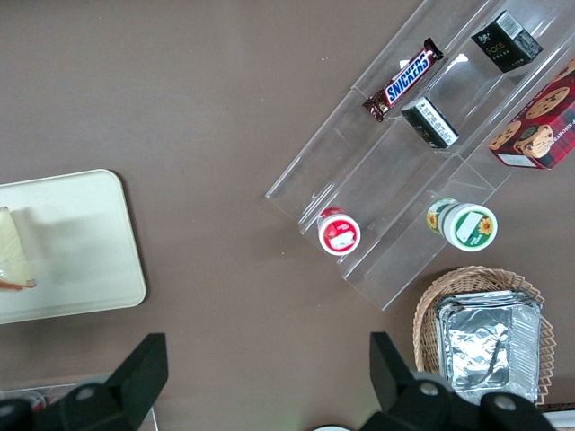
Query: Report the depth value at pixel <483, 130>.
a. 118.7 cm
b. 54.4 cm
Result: b
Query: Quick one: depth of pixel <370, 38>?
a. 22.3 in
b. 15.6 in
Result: a
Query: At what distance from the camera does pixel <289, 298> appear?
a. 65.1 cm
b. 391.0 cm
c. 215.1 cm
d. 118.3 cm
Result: a
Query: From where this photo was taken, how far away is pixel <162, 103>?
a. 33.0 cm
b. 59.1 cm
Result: b
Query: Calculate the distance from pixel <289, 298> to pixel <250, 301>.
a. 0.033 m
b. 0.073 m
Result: b
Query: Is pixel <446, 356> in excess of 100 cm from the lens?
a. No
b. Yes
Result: a
